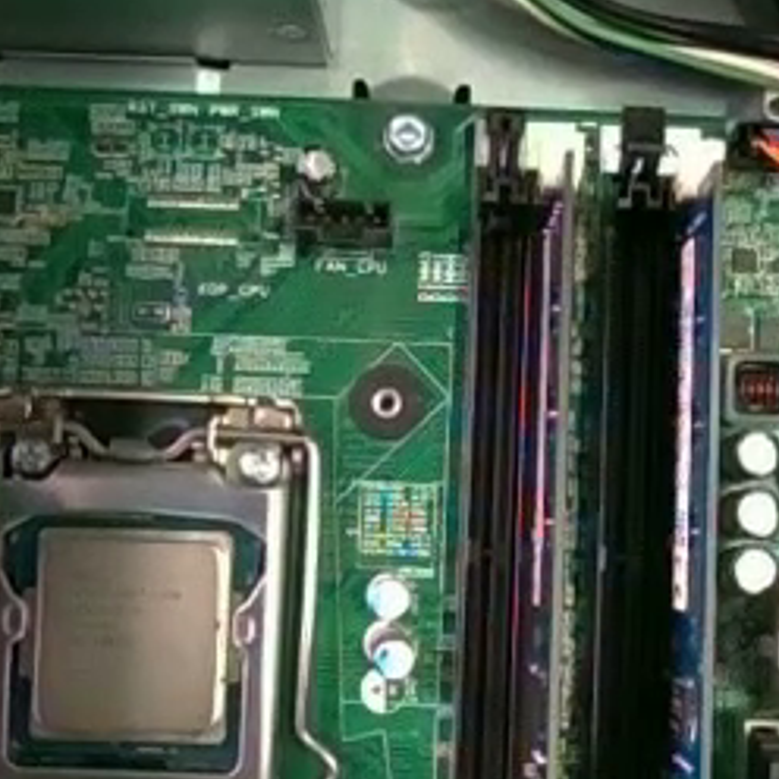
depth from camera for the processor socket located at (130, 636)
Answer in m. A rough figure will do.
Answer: 0.19 m.
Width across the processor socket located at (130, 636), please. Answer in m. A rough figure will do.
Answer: 0.03 m.
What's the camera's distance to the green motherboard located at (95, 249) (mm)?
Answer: 201 mm.
